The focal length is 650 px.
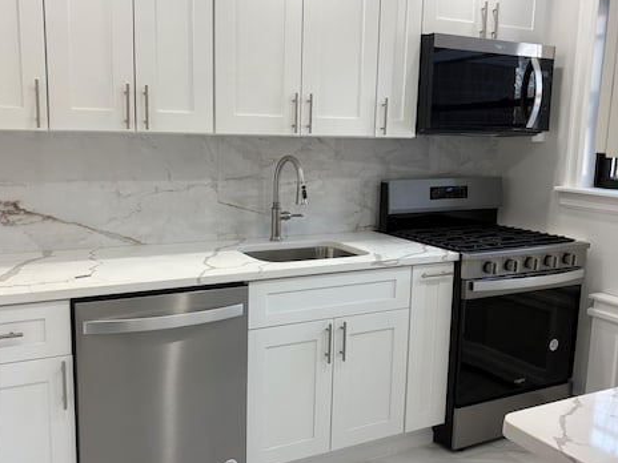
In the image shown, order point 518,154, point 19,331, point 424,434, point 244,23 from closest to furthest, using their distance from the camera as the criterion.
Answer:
1. point 19,331
2. point 244,23
3. point 424,434
4. point 518,154

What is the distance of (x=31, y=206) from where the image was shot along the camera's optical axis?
252 centimetres

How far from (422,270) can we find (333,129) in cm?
71

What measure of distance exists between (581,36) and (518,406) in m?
1.82

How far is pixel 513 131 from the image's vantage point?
3.23 m

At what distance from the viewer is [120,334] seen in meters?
2.14

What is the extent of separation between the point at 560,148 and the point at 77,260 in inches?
95.4

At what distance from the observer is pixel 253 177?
298cm

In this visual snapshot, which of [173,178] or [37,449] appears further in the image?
[173,178]

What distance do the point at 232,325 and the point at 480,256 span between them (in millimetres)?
1151

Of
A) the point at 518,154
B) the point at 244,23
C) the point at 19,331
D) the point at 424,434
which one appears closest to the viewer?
the point at 19,331

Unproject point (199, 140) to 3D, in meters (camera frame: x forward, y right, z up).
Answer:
(2.83, -0.48, 0.40)

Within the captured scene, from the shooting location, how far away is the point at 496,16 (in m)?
3.14

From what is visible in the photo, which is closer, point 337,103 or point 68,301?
point 68,301

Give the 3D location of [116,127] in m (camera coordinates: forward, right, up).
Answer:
(2.32, -0.69, 0.37)

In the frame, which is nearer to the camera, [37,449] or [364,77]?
[37,449]

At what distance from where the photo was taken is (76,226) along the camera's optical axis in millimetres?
2624

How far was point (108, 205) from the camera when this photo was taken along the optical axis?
2.68 meters

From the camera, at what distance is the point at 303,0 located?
2608 millimetres

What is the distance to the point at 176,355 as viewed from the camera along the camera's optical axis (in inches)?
88.8

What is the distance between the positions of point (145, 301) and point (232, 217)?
34.1 inches

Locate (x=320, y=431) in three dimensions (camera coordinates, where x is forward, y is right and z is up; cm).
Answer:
(266, 5, -81)

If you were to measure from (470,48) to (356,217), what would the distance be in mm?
957
